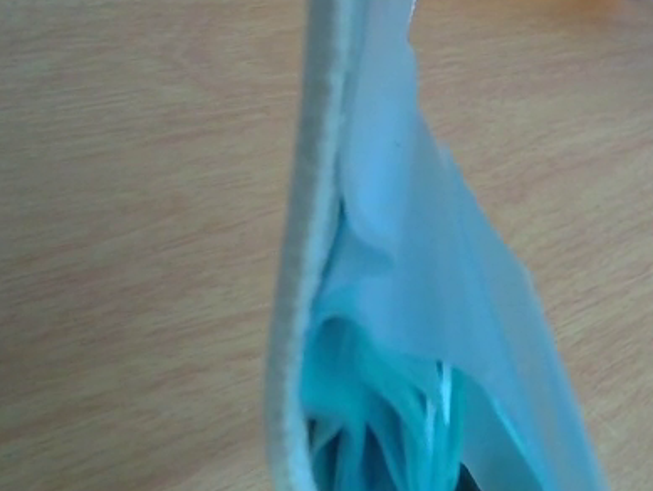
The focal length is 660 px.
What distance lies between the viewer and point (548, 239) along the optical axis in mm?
322

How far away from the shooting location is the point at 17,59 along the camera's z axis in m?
0.266

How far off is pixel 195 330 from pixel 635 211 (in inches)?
9.79

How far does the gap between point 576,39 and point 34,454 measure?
35.7 centimetres

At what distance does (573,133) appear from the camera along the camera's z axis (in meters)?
0.357

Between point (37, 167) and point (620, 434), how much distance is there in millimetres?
272

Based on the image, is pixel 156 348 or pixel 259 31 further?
pixel 259 31

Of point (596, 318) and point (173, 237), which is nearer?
point (173, 237)

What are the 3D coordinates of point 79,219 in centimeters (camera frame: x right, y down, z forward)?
(-8.9, -0.9, 24.9)

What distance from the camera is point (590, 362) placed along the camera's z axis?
0.302 metres

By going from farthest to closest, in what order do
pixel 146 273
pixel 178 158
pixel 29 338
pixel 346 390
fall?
1. pixel 178 158
2. pixel 146 273
3. pixel 29 338
4. pixel 346 390

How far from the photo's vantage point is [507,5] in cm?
37.9

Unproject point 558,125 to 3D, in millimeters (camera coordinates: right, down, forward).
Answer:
(128, -67, 355)

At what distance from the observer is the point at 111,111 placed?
0.887ft

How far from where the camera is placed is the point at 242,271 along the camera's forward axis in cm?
26.2

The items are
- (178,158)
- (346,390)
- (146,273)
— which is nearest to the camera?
(346,390)

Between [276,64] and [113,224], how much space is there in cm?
10.7

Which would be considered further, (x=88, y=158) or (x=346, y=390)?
(x=88, y=158)

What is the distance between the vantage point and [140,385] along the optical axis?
23.3 cm

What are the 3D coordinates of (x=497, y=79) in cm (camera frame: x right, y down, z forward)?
(9.3, -9.0, 35.2)

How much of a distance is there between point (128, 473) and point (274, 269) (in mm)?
91

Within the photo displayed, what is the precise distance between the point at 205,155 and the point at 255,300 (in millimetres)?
64

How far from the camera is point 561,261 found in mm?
319
